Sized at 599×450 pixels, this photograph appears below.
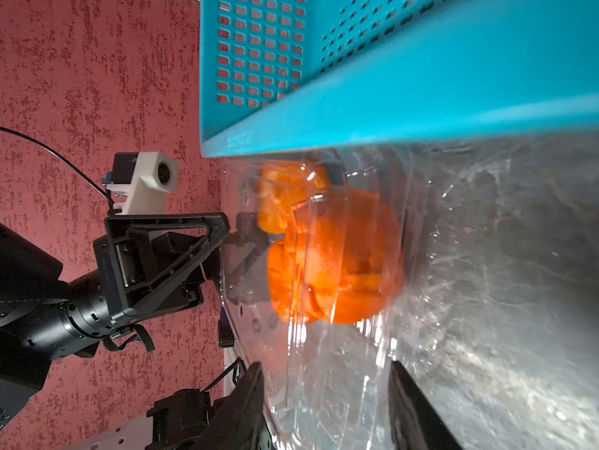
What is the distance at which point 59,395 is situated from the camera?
0.621m

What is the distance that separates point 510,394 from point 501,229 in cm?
7.1

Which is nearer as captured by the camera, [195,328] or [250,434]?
[250,434]

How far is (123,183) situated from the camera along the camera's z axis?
10.47 inches

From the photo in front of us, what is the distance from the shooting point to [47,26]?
1.779 feet

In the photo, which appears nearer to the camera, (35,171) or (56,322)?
(56,322)

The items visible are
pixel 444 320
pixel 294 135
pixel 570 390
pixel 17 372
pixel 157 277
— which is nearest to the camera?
pixel 294 135

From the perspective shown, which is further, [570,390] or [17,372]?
[17,372]

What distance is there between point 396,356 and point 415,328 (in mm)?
27

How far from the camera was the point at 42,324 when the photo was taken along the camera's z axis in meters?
0.247

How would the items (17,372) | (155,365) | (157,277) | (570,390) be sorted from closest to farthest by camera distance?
(570,390) → (157,277) → (17,372) → (155,365)

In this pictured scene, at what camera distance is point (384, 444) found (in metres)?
0.189

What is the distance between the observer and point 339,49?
23.2cm

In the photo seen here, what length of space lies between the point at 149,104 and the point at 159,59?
96mm

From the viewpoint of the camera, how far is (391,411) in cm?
8.7

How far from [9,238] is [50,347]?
97mm

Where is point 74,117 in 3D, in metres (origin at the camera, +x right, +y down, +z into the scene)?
(-0.441, -0.197, 0.572)

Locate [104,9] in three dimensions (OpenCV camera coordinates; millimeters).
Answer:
(-388, -402, 576)

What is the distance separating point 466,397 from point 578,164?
4.55 inches

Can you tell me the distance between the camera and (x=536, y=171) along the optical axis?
10.6 cm

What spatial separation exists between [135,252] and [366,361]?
186 millimetres

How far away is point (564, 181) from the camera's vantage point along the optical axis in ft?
0.321

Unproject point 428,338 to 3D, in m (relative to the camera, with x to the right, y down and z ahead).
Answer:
(0.079, 0.064, 0.157)
